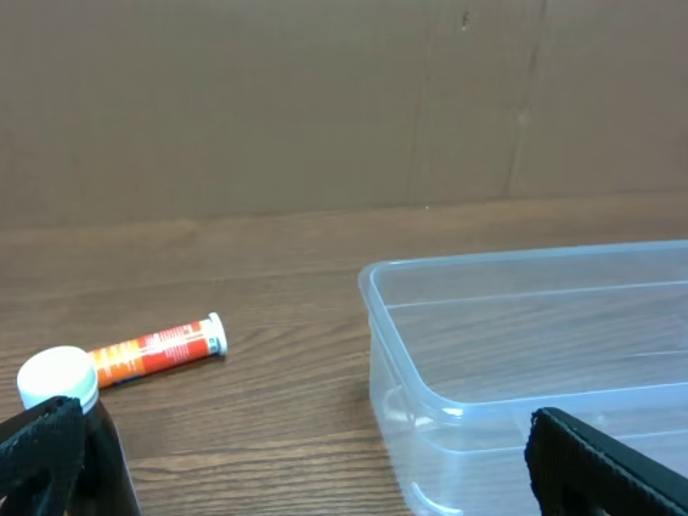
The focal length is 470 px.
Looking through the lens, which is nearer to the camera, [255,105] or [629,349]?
[629,349]

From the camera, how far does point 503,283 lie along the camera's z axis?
0.33 meters

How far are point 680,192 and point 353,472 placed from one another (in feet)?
2.31

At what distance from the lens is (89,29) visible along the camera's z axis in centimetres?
47.1

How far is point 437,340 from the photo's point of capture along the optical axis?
0.35 m

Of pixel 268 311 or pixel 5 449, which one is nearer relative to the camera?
pixel 5 449

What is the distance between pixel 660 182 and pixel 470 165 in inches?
12.05

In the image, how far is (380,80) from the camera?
566 millimetres

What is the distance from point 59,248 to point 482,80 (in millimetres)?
550

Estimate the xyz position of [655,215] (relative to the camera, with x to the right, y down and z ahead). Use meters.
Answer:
(0.411, -0.056, 0.649)

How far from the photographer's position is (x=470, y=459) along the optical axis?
222 mm

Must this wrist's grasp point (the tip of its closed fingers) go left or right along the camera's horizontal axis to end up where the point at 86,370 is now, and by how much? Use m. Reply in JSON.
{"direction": "left", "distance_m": 0.103}

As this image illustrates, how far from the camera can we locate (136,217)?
0.58 m

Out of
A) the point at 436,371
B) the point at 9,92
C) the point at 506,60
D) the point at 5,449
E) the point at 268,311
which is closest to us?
the point at 5,449

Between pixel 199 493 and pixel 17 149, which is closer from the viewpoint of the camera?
pixel 199 493

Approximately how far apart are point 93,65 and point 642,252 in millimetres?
547

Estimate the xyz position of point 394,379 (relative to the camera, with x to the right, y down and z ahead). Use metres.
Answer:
(0.025, 0.060, 0.233)

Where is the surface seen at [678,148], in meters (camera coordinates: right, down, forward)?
(0.476, -0.156, 0.702)

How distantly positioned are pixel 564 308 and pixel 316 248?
0.875 feet

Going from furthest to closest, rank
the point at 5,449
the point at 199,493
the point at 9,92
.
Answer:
the point at 9,92 > the point at 199,493 > the point at 5,449

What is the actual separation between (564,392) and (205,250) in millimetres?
379

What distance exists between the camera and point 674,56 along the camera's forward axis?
0.64 m

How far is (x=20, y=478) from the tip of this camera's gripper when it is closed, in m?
0.05

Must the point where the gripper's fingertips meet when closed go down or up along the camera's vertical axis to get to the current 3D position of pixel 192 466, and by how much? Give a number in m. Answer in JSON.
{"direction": "down", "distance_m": 0.094}

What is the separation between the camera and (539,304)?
1.151ft

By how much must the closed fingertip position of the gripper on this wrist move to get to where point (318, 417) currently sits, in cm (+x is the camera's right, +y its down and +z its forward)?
(-0.9, 7.5, 22.2)

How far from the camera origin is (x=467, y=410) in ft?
0.67
